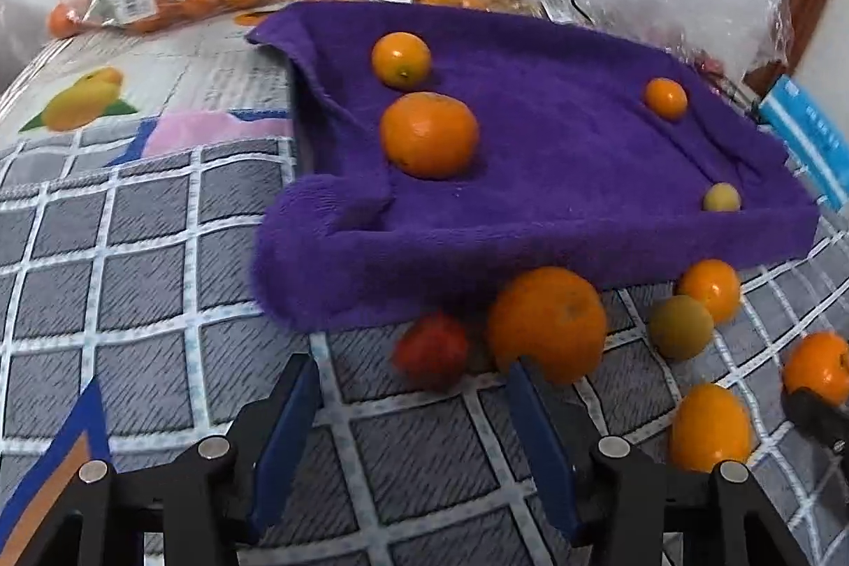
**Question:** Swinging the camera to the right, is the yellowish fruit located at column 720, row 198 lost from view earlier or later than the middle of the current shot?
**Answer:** later

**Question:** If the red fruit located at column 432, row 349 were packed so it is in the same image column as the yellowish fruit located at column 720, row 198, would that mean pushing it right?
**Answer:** yes

